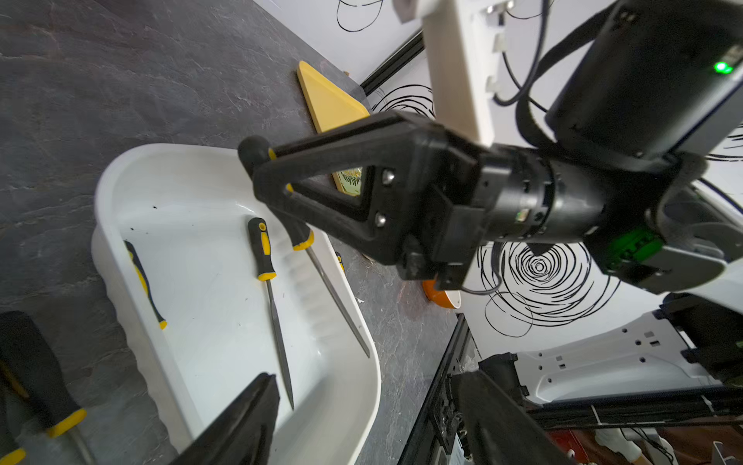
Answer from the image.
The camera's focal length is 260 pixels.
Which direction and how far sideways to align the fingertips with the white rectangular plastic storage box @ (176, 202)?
Left by 15.8 centimetres

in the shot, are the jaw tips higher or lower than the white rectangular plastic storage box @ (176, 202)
Lower

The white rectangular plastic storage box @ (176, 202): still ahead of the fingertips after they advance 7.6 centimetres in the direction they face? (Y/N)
Y

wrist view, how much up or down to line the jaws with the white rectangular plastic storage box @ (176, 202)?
Up by 1.4 centimetres

